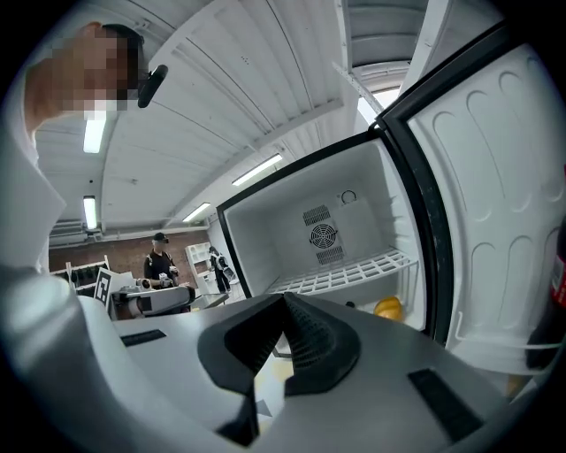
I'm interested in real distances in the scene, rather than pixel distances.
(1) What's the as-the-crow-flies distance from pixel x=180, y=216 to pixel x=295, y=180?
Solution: Approx. 4118mm
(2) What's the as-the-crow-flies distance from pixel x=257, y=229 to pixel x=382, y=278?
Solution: Approx. 424mm
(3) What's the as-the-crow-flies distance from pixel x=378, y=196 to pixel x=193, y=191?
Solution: Approx. 3416mm
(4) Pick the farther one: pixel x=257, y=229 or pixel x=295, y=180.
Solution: Pixel x=257, y=229
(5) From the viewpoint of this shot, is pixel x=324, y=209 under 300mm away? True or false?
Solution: False
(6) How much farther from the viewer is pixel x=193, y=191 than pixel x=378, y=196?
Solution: Approx. 2407mm
